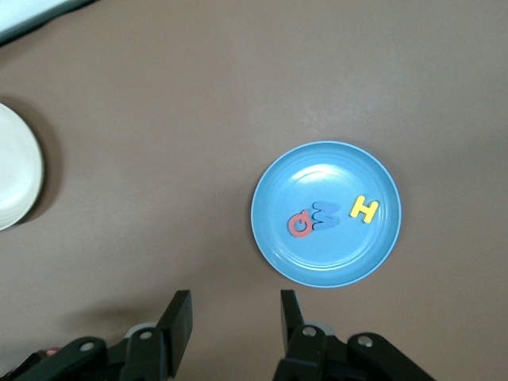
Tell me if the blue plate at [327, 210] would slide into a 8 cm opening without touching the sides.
No.
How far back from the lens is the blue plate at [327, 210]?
Approximately 42.3 cm.
